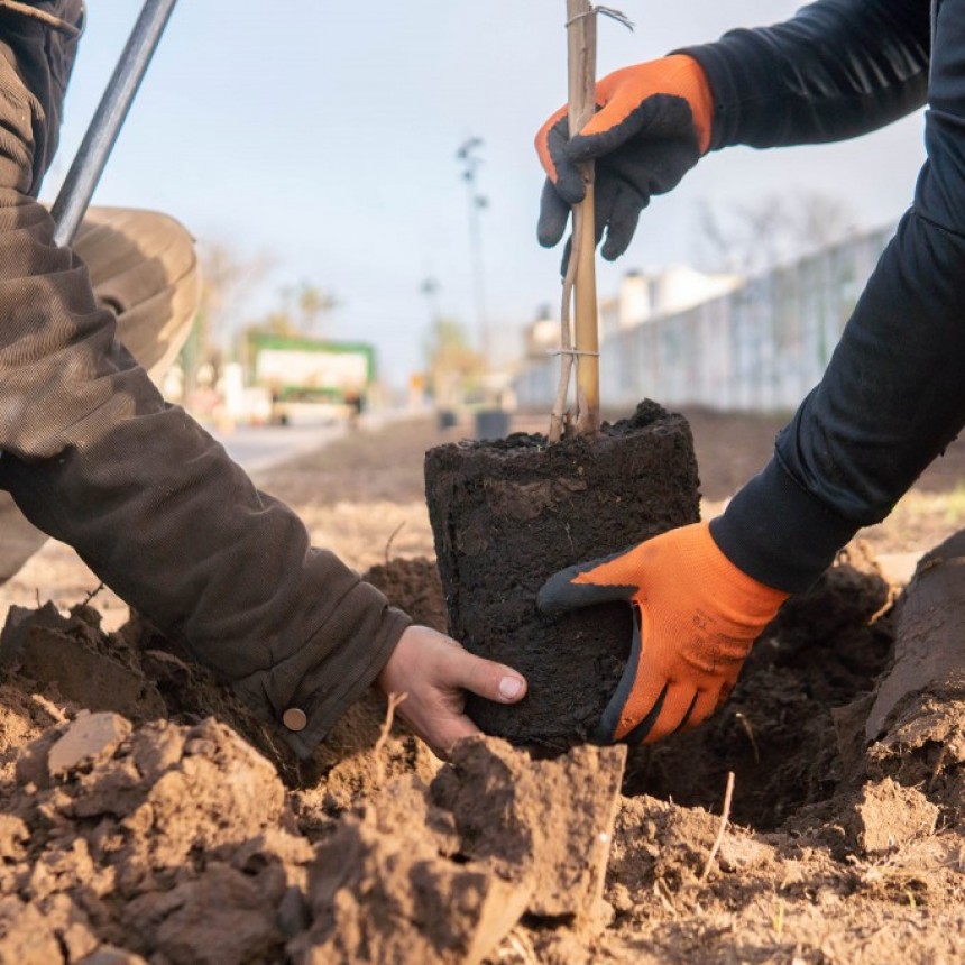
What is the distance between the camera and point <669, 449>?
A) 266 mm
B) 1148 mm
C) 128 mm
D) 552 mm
B) 1148 mm
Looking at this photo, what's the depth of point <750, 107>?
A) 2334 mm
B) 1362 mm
B) 1362 mm
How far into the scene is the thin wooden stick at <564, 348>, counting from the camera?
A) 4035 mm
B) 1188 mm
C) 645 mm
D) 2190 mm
B) 1188 mm
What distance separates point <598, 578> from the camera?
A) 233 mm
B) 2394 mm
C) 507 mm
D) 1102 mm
D) 1102 mm
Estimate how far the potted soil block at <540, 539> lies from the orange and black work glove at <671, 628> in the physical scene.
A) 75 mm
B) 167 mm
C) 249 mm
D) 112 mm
D) 112 mm
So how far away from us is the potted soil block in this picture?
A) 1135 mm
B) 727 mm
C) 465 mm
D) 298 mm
A) 1135 mm
